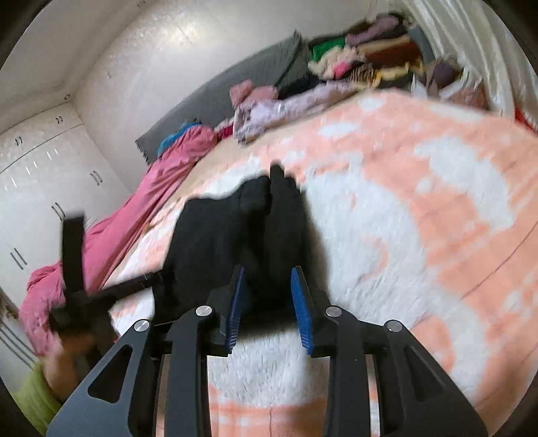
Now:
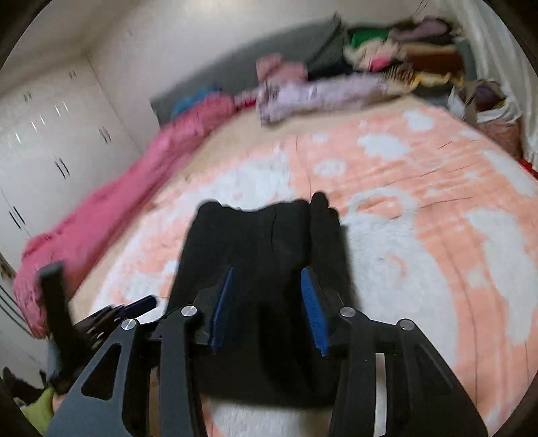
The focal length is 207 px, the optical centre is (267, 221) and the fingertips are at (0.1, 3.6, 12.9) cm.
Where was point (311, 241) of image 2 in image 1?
[272, 201]
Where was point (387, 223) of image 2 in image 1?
[337, 175]
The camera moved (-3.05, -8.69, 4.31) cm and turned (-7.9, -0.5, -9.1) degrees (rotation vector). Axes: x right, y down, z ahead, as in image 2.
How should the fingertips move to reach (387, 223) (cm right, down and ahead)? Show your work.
Same point in image 1: (337, 175)
Lens distortion: large, but it mostly cancels out here
Without the rotation = (337, 175) rotated by (7.9, 0.5, 9.1) degrees = (351, 156)
Parallax in y = 156 − 223 = -67 px
Pixels from centre = 156 − 221 = -65 px
Depth = (focal length × move down − pixels from centre × move ahead) ÷ parallax = (207 × (-8.69) − (-65) × 4.31) ÷ (-67) = (-1798.83 − (-280.15)) ÷ (-67) = -1518.68 ÷ (-67) = 22.7 cm
Right of the camera ≈ 14.9 cm
Down from the camera ≈ 0.3 cm
Offset = (right, down, depth) − fingertips = (14.9, 0.3, 22.7) − (0.1, 3.6, 12.9) = (14.8, -3.3, 9.8) cm
Between the fingers? no
